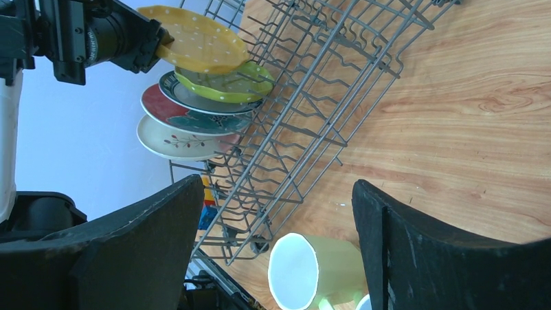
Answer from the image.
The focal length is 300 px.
[request] Of the scalloped yellow plate at (225, 88) and the pale yellow mug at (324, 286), which would the gripper's fingertips have to travel farther to reach?
[reply] scalloped yellow plate
[request] Looking at this photo, which direction (right or left) should the gripper shift to line up with the dish rack at (336, 31)?
[reply] right
[request] If the robot picked up the scalloped yellow plate at (225, 88), which way would it have to carry it in the image to reach the dish rack at (336, 31), down or up?
[reply] up
